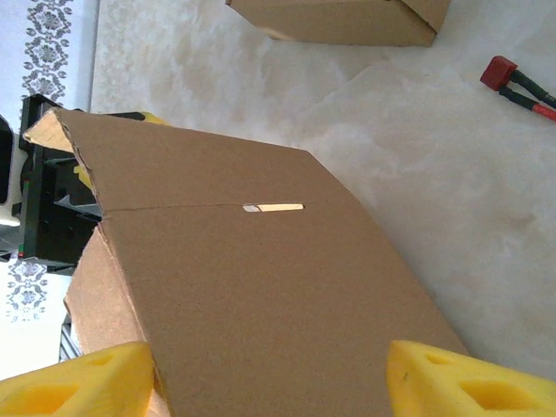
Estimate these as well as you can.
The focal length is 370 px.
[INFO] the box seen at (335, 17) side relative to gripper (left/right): right
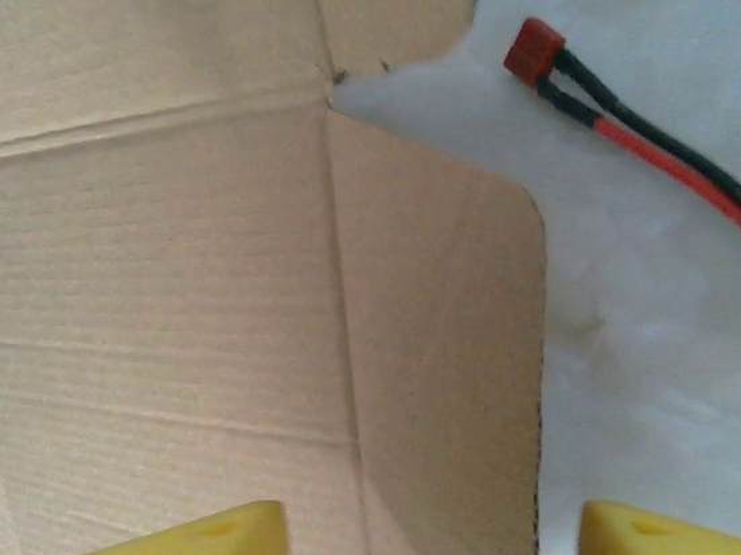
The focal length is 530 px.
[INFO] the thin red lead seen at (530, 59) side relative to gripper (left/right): right
